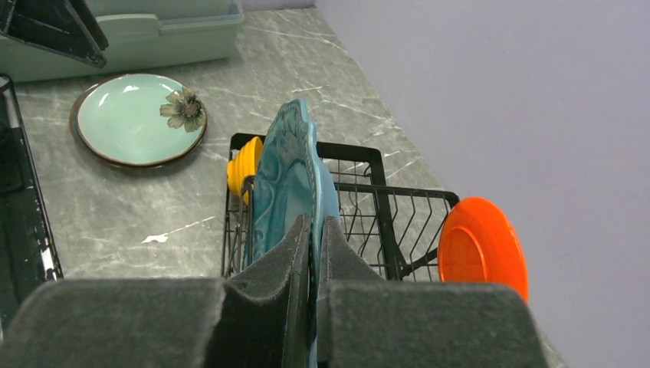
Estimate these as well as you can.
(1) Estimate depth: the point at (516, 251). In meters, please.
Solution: 0.283 meters
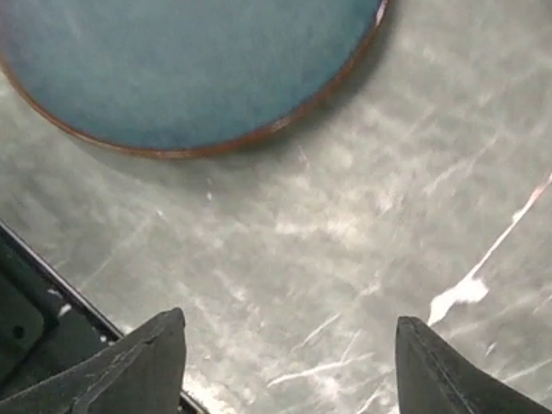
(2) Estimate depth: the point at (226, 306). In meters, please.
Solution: 0.314 meters
